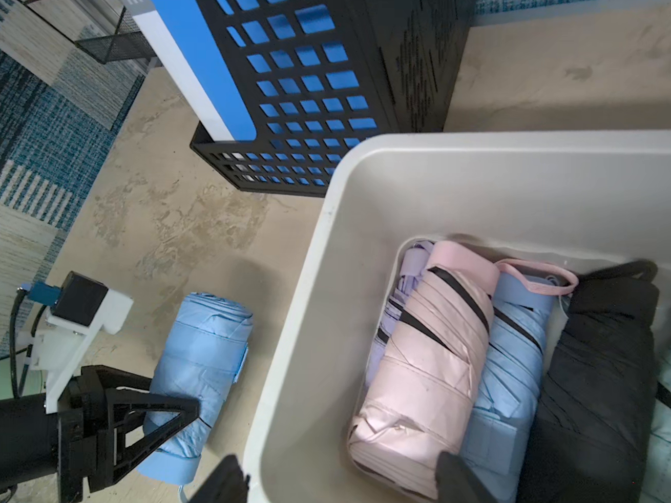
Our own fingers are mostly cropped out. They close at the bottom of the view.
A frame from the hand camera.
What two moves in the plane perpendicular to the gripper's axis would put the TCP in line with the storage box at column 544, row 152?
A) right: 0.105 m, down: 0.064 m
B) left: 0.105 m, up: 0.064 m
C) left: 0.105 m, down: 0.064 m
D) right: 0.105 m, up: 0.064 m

D) right: 0.105 m, up: 0.064 m

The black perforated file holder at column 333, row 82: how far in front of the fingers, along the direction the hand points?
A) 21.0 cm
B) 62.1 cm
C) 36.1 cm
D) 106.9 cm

A) 21.0 cm

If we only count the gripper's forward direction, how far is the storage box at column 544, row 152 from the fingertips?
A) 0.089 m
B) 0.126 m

B) 0.126 m

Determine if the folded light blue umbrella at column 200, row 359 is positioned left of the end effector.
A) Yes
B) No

A) Yes

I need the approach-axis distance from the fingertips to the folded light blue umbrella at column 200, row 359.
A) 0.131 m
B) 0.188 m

B) 0.188 m

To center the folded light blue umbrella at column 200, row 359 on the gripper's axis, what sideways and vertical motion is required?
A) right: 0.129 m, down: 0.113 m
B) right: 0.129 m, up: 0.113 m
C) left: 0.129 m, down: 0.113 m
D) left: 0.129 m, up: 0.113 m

C) left: 0.129 m, down: 0.113 m

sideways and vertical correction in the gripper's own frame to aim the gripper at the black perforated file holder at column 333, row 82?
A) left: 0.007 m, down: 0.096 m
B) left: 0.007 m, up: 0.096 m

B) left: 0.007 m, up: 0.096 m

